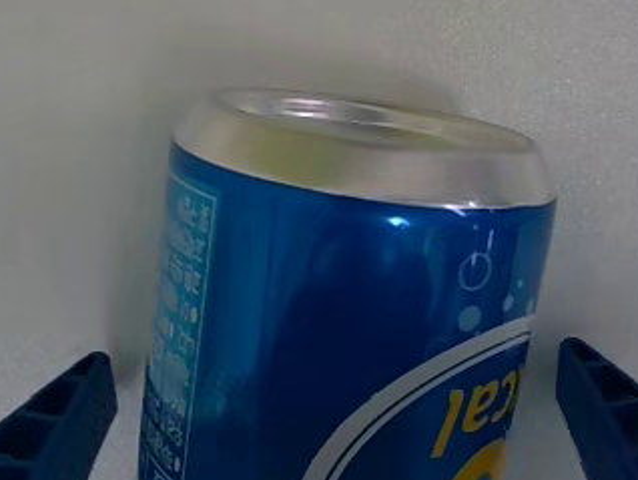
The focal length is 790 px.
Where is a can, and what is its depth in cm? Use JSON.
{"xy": [336, 362], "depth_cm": 8.9}
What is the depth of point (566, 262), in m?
0.134
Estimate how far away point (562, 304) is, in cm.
13.5
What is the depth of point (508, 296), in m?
0.094
